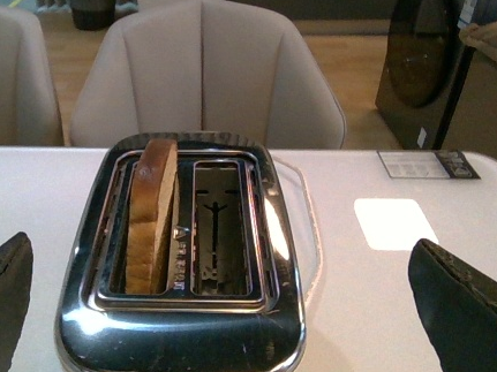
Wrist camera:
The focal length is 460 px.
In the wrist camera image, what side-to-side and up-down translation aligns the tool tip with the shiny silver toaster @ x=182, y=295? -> That's 0.8 cm to the left and 15.2 cm down.
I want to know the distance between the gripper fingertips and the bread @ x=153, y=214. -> 20.1 cm, roughly.
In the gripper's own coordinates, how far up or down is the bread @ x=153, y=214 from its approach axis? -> The gripper's vertical error to the bread @ x=153, y=214, expressed in its own frame, is 11.7 cm down.
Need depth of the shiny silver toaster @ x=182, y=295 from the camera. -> The depth is 28.5 cm.
